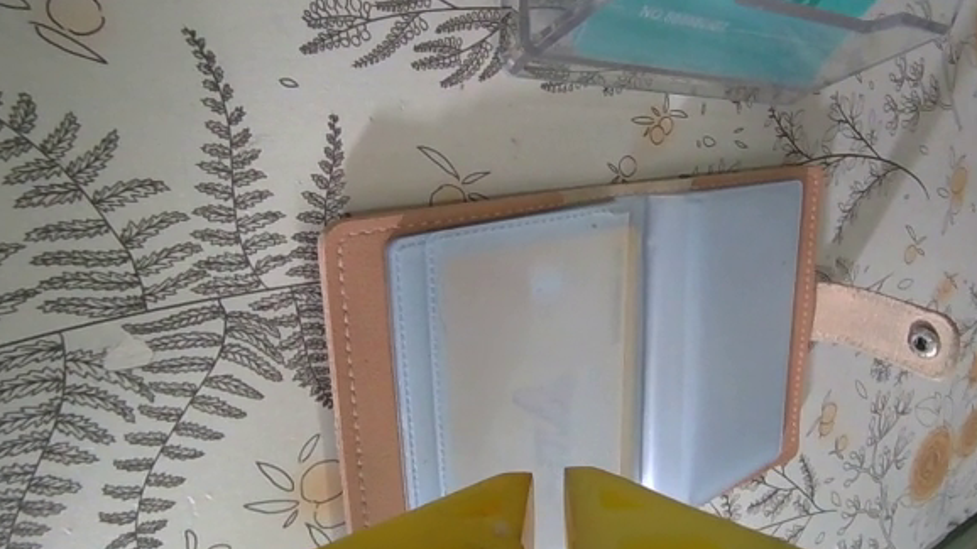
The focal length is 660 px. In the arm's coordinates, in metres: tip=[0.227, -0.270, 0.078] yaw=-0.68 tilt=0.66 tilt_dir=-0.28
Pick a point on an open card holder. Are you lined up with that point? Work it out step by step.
Open card holder: at (567, 345)
Going straight down, the gripper lands at: (395, 382)
Offset right in the picture ≈ 0.043 m
Offset up in the picture ≈ 0.000 m
Picture right, in the arm's axes = (cos(yaw), sin(yaw)) = (cos(-0.68), sin(-0.68)) = (0.778, -0.629)
Picture up, in the arm's axes = (-sin(yaw), cos(yaw)) = (0.629, 0.778)
Move = offset right × picture right + offset up × picture up = 0.043 × (0.778, -0.629) + 0.000 × (0.629, 0.778) = (0.033, -0.027) m
New position = tip + move = (0.227, -0.270) + (0.033, -0.027) = (0.260, -0.297) m
Distance to move = √(0.033² + (-0.027)²) = 0.043 m
Lined up (within 0.02 m)? 0.043 ≥ 0.02, so no
